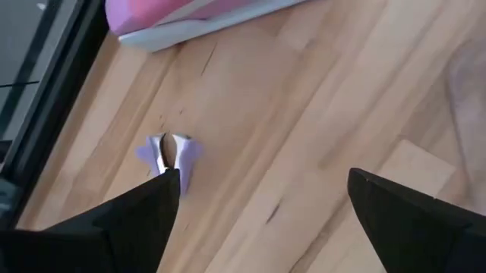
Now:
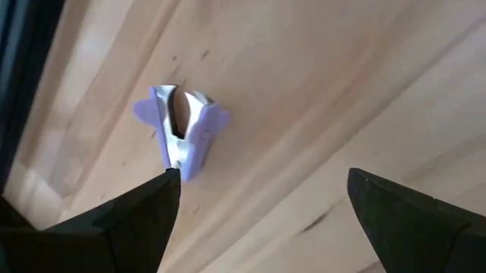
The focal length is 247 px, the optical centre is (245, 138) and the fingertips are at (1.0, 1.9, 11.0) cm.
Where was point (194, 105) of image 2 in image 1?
[179, 141]
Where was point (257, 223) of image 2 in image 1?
[235, 224]
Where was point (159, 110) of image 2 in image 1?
[154, 151]
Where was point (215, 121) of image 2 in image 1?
[194, 150]
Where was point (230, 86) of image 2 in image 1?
[201, 128]
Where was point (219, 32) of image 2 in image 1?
[191, 96]
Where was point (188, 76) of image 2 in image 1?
[171, 127]
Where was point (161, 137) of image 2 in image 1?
[156, 170]
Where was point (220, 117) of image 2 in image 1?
[198, 147]
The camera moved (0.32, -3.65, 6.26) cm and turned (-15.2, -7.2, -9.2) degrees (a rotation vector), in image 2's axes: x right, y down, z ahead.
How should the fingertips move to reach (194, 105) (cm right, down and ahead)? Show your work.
Same point in image 1: (179, 141)
Lens distortion: small
With the camera's turn undone = (179, 141) rotated by (15.2, 7.2, 9.2) degrees = (215, 67)
Parallax in y = 67 − 105 = -38 px
Pixels from centre = 67 − 138 = -71 px
Depth = (focal length × move down − pixels from centre × move ahead) / parallax = (247 × (-3.65) − (-71) × 6.26) / (-38) = (-901.55 − (-444.46)) / (-38) = -457.09 / (-38) = 12.0 cm
Right of the camera = (x − centre x) × depth / focal length = (194 − 245) × 12.0 / 247 = -2.5 cm
Down from the camera = (y − centre y) × depth / focal length = (105 − 138) × 12.0 / 247 = -1.6 cm
From the fingertips = (right, down, depth) − fingertips = (-2.5, -1.6, 12.0) − (1.0, 1.9, 11.0) = (-3.5, -3.5, 1.0) cm
Between the fingers? no
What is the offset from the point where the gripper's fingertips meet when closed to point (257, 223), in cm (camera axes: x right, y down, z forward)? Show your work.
Same point in image 1: (235, 224)
Lens distortion: small
With the camera's turn undone = (235, 224) rotated by (15.2, 7.2, 9.2) degrees = (258, 155)
Parallax in y = 155 − 223 = -68 px
Pixels from centre = 155 − 138 = 17 px
Depth = (focal length × move down − pixels from centre × move ahead) / parallax = (247 × (-3.65) − 17 × 6.26) / (-68) = (-901.55 − 106.42) / (-68) = -1007.97 / (-68) = 14.8 cm
Right of the camera = (x − centre x) × depth / focal length = (257 − 245) × 14.8 / 247 = 0.7 cm
Down from the camera = (y − centre y) × depth / focal length = (223 − 138) × 14.8 / 247 = 5.1 cm
From the fingertips = (right, down, depth) − fingertips = (0.7, 5.1, 14.8) − (1.0, 1.9, 11.0) = (-0.3, 3.2, 3.8) cm
Between the fingers? no
